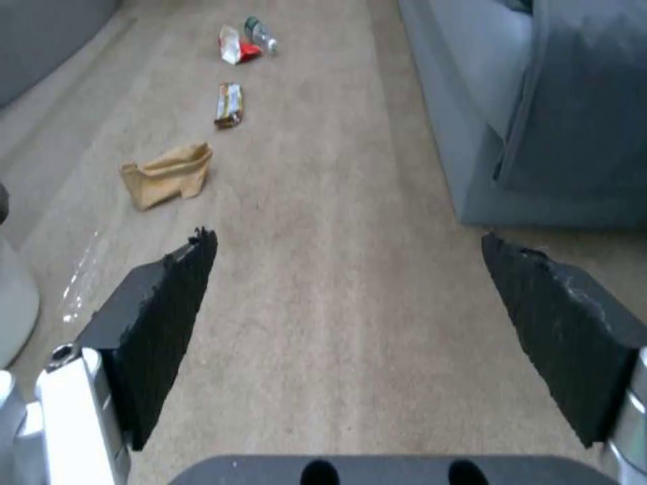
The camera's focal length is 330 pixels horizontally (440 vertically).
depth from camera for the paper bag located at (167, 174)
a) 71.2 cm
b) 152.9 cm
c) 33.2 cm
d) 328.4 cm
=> a
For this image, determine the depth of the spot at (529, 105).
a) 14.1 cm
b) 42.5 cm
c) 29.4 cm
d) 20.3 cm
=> b
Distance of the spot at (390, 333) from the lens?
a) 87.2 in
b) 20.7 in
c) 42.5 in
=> b
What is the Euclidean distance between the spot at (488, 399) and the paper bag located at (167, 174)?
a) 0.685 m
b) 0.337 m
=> a
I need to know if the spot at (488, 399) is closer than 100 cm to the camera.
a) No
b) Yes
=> b
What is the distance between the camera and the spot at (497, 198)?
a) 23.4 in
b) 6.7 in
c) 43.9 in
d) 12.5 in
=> a
